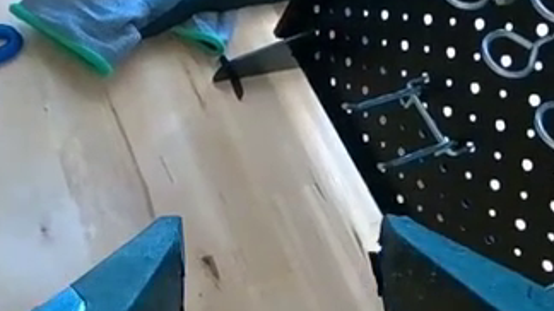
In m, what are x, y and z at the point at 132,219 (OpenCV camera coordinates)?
(-0.090, 0.040, 0.340)

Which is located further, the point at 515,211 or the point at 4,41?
the point at 4,41

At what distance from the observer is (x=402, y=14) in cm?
33.6

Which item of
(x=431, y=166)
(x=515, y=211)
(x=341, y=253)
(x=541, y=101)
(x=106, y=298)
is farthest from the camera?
(x=341, y=253)

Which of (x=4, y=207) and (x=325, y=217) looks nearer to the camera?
(x=4, y=207)

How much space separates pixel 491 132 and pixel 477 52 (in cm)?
4.4

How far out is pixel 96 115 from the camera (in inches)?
14.32

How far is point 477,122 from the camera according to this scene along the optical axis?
316 mm

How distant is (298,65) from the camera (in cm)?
43.7

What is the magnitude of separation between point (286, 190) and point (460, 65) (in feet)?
0.489

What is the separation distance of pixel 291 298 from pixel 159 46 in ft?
0.681

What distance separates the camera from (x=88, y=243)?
12.63 inches

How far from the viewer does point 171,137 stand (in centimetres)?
38.2

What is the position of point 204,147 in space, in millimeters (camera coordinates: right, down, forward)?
(-52, -5, 389)

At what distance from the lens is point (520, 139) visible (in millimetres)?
298

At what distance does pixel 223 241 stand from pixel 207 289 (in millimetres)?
34

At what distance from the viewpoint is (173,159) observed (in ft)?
1.226

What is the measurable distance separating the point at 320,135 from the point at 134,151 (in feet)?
0.498

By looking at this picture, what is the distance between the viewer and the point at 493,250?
334 millimetres

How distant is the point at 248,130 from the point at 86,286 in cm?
34.2

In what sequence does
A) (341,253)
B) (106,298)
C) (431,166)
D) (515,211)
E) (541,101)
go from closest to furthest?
1. (106,298)
2. (541,101)
3. (515,211)
4. (431,166)
5. (341,253)

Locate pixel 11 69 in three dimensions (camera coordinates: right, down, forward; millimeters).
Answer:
(-177, -57, 353)
